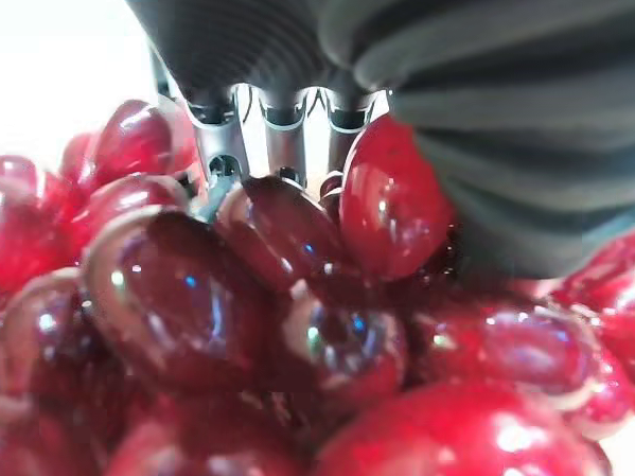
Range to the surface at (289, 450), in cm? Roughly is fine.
7 cm
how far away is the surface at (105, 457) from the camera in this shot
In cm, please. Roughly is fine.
7 cm
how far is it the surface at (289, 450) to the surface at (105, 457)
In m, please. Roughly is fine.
0.04 m
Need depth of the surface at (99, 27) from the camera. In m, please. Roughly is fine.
0.16 m
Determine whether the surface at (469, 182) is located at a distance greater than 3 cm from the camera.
yes
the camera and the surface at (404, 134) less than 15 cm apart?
yes
